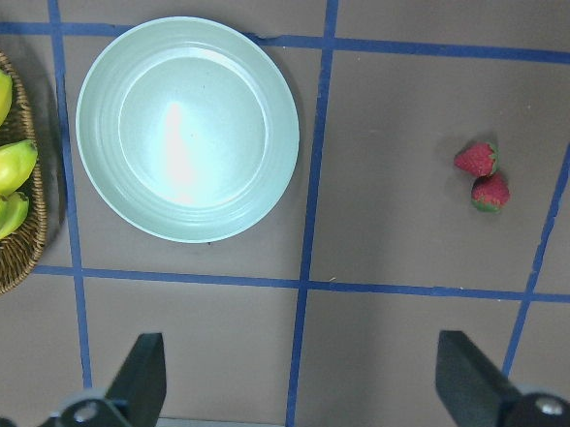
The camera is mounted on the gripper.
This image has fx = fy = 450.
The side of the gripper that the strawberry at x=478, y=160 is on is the right.
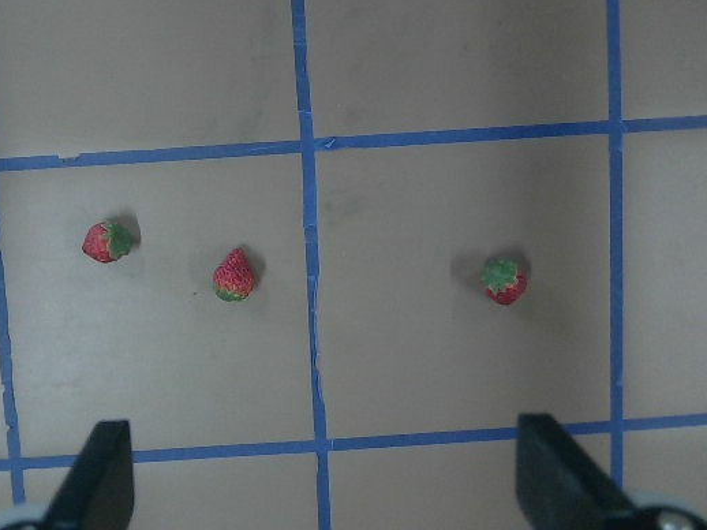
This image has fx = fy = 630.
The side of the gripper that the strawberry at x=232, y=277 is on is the left.
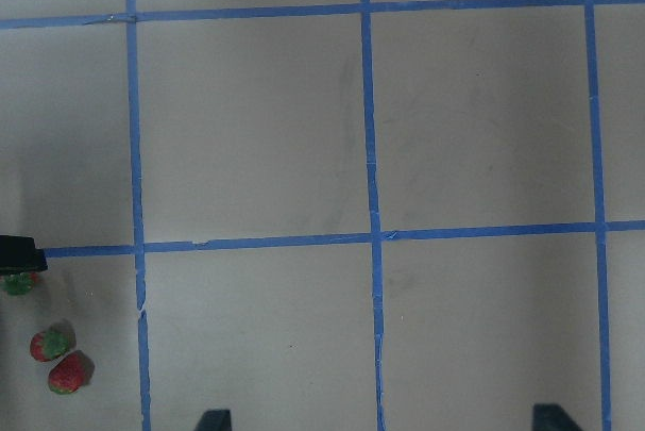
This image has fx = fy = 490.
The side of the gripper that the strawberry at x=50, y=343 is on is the left.
